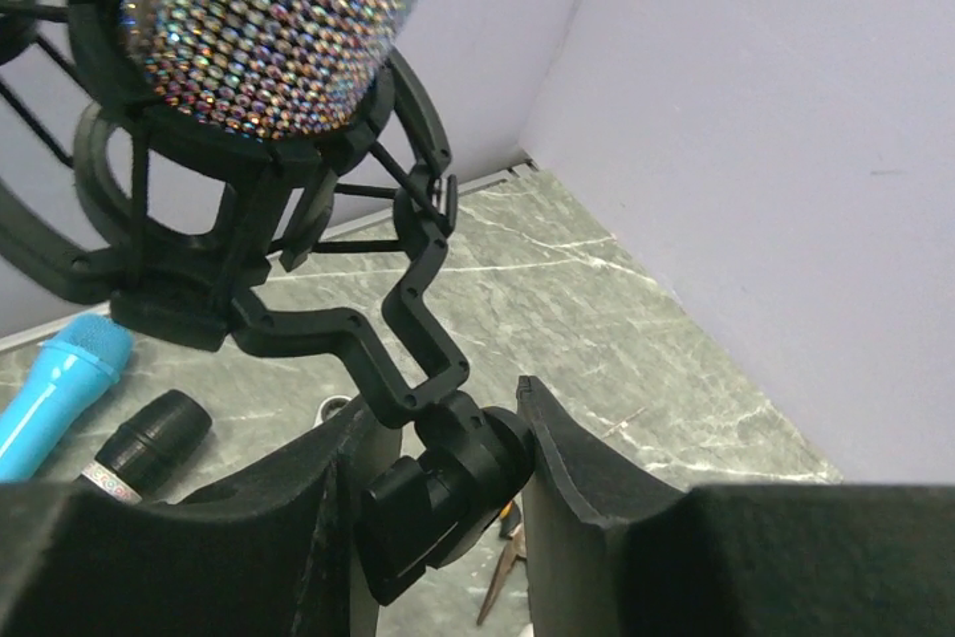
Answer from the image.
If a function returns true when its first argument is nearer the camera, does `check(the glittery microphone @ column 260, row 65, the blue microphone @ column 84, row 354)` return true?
yes
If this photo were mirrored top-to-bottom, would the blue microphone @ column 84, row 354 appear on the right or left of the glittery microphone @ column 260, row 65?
left
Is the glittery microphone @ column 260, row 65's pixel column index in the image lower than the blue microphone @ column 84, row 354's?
no
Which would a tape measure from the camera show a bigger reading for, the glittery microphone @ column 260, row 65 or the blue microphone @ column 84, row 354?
the blue microphone
